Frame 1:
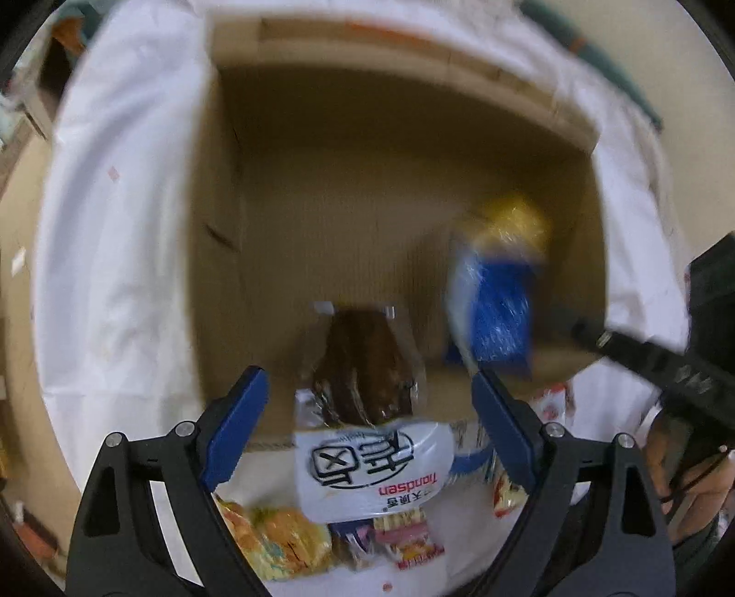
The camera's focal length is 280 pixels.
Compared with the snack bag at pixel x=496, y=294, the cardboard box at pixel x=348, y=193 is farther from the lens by 0.035 m.
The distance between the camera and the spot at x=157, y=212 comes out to 0.185 m.
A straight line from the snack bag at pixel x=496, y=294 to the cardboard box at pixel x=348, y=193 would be 0.127 m long.
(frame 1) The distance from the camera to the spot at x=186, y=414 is 0.162 m.
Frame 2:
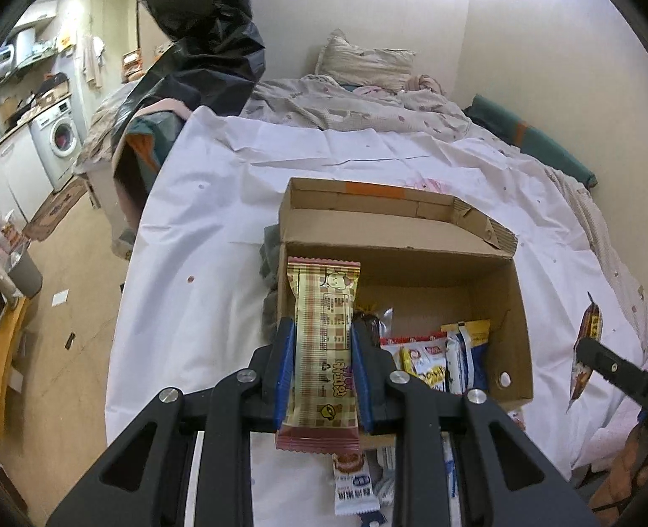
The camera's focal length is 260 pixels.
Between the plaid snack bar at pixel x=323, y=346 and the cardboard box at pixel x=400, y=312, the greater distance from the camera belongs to the cardboard box.
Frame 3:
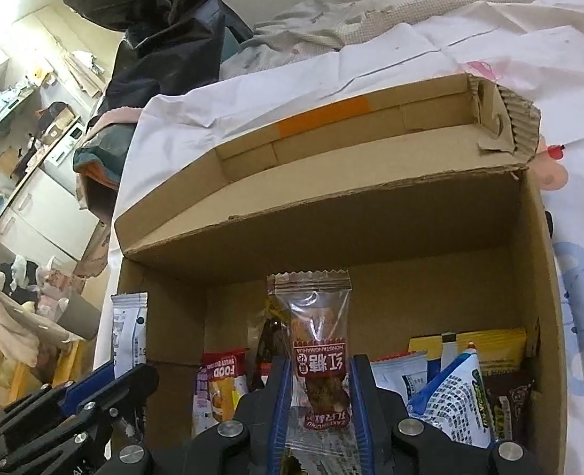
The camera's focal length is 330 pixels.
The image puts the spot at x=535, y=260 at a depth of 0.118 m.
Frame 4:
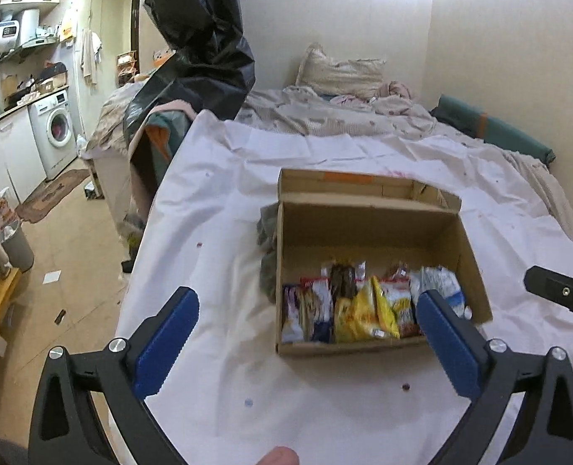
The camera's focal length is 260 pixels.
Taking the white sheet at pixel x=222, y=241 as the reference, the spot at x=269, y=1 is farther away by 0.656 m.
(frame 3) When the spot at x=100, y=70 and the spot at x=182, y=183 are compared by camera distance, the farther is the spot at x=100, y=70.
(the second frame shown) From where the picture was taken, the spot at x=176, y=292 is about 0.328 m away.
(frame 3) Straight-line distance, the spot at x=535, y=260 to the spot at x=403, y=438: 0.106 m.
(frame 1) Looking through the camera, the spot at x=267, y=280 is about 0.191 m away.
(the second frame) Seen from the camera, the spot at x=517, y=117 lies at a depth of 0.907 m.
